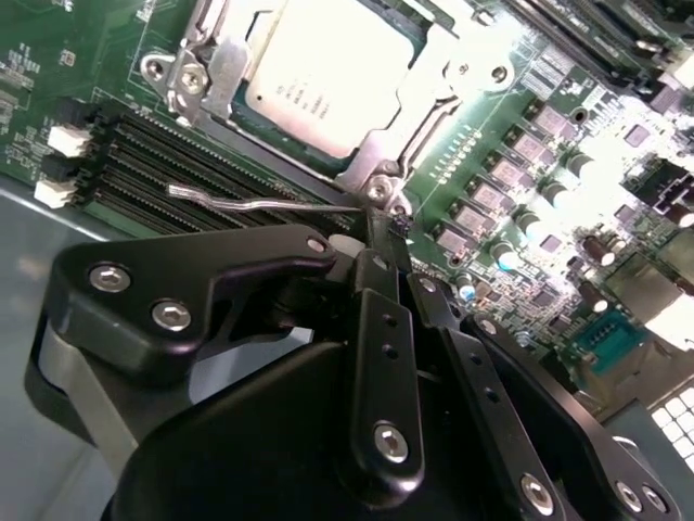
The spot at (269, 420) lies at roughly 7 cm from the camera.
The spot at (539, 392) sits 10 cm from the camera.
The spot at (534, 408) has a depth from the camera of 10 cm.
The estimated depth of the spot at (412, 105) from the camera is 14 cm.
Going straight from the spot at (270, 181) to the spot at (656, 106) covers 12 cm.
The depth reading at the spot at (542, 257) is 17 cm.
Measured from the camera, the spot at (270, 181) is 15 cm away.
